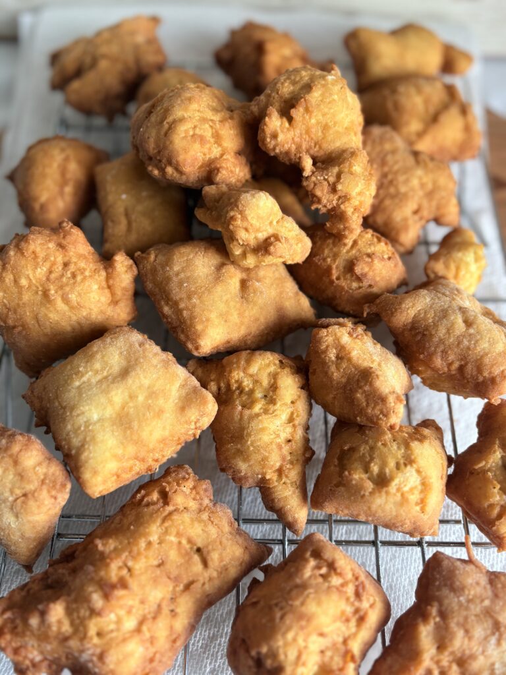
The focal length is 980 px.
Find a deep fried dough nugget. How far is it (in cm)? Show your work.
Pixel: (119, 409)
Edges: (35, 421), (211, 397)
Span in the image = √((211 − 35)² + (421 − 397)²) = 178 px
Physical span ≈ 6.0 cm
Depth = focal length × physical span ÷ span in the image = 980 × 6.0 ÷ 178 = 33.0 cm
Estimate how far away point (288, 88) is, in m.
0.353
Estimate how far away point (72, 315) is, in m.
0.351
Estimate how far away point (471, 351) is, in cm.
33.8
